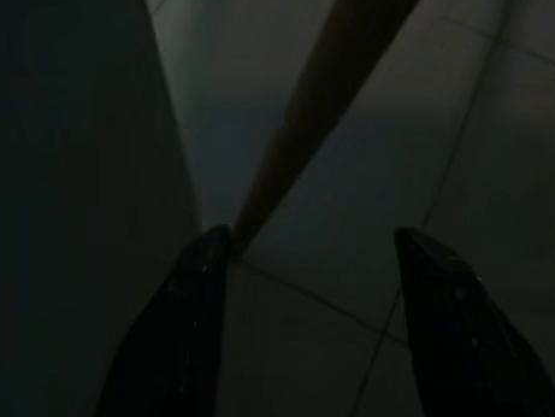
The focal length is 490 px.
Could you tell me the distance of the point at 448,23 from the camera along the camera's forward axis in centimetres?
90.1

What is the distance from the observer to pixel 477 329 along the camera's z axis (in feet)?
0.249

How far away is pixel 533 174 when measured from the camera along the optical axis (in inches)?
32.47

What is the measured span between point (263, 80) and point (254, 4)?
160mm

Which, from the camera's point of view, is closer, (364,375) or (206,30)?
(364,375)

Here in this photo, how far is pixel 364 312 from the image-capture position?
71.4cm

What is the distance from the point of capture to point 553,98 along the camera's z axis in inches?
34.15

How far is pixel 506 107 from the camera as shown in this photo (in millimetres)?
856

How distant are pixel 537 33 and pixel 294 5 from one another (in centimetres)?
46.4

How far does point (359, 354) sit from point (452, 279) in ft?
2.102

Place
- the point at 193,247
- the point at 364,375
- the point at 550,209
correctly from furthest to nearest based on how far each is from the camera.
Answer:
the point at 550,209 > the point at 364,375 > the point at 193,247

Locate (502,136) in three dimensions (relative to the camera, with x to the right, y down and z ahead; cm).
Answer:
(38.8, -12.4, 83.9)

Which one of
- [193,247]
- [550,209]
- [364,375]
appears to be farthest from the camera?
[550,209]

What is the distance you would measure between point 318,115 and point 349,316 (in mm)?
394

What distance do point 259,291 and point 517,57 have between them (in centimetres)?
64.0

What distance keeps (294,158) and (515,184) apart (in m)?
0.526

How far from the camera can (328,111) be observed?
0.391 meters

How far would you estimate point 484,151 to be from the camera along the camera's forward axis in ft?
2.720

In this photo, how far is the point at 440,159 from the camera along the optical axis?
0.819m

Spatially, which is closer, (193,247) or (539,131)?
(193,247)

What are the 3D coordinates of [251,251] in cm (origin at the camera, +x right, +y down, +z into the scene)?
(-3.9, 6.2, 72.4)

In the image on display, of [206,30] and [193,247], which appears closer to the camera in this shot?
[193,247]

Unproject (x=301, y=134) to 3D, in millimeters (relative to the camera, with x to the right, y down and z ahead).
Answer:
(21, -64, 423)
